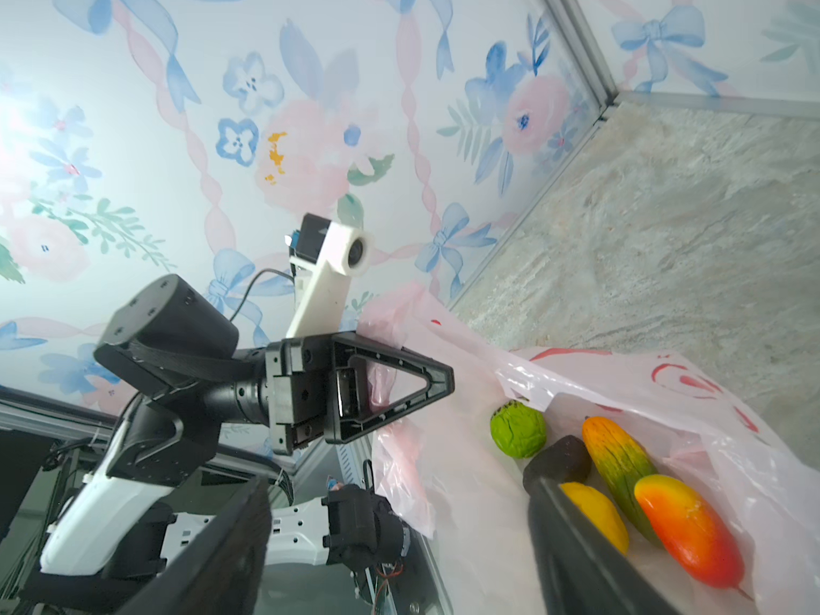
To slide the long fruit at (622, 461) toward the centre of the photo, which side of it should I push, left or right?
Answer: right
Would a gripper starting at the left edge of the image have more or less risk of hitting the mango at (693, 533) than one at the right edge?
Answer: less
